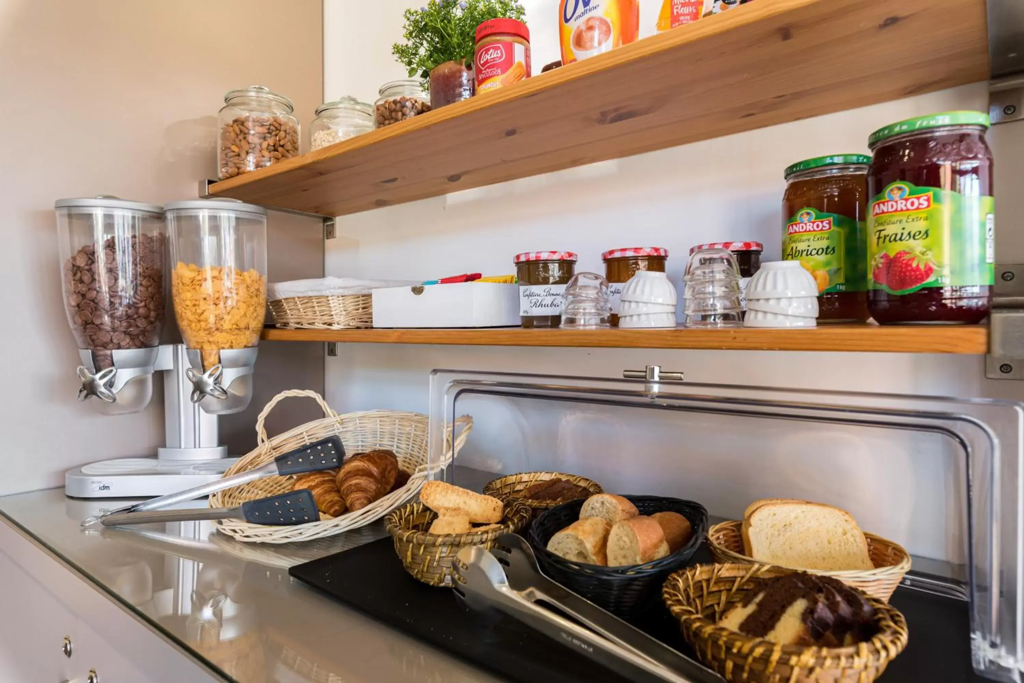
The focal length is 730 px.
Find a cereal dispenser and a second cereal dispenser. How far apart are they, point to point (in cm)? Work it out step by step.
Cereal dispenser: pixel (114, 296), depth ~ 97.4 cm
Second cereal dispenser: pixel (219, 296), depth ~ 98.8 cm
Gap in the image plane ~ 13.6 cm
Depth gap = 98.8 - 97.4 = 1.4 cm
Distance = sqrt(gap in the image plane**2 + depth gap**2) = sqrt(13.6**2 + 1.4**2) = 13.7 cm
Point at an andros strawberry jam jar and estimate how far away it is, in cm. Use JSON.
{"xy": [931, 220], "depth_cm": 54.7}
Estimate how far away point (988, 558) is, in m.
0.554
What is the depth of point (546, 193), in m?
0.971
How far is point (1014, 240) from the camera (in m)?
0.653
